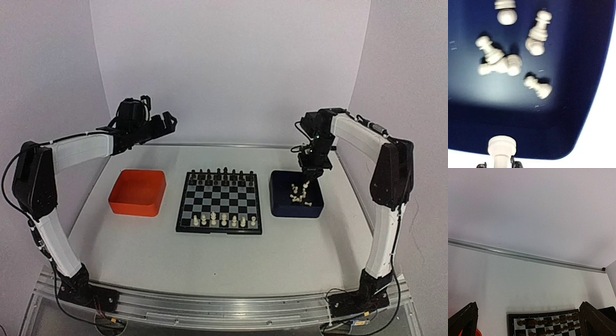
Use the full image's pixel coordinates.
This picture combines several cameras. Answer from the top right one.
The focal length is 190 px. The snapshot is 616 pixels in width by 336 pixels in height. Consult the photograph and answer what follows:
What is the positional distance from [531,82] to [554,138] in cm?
6.9

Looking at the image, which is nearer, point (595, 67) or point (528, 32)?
point (595, 67)

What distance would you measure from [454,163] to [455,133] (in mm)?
96

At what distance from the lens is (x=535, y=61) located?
0.20m

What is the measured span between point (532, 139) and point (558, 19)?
0.13m

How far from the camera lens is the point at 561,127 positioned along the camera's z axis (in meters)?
0.22

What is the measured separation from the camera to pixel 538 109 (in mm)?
222

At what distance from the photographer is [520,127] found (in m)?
0.23

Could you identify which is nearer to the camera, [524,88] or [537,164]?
[524,88]

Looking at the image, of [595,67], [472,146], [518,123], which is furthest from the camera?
[518,123]

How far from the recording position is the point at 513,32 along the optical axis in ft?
0.60

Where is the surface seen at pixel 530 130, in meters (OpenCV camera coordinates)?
(-0.001, 0.055, 0.224)

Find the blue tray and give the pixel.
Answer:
(591, 52)

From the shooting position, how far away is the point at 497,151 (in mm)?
106

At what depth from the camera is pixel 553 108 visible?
0.22 m

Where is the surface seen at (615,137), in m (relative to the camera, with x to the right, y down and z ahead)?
(0.128, 0.080, 0.264)

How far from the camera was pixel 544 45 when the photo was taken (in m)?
0.19

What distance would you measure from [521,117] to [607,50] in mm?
127
